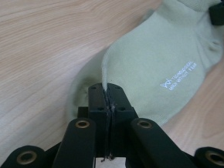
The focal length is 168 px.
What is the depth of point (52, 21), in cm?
17.8
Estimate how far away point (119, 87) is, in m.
0.109
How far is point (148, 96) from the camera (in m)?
0.131
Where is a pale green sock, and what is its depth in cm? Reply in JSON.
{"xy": [163, 61], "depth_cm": 16.3}
